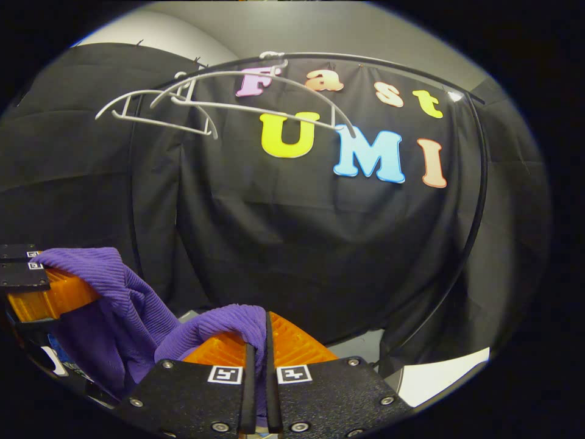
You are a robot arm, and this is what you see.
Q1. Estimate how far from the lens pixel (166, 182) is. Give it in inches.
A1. About 35.3 in from the camera.

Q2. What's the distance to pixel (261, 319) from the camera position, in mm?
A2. That's 115 mm.

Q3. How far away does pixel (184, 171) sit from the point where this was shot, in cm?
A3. 94.9 cm.

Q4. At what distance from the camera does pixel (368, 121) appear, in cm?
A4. That's 85.9 cm.

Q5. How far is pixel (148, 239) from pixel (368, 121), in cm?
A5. 137.1 cm

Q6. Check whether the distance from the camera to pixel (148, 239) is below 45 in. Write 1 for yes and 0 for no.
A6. 1

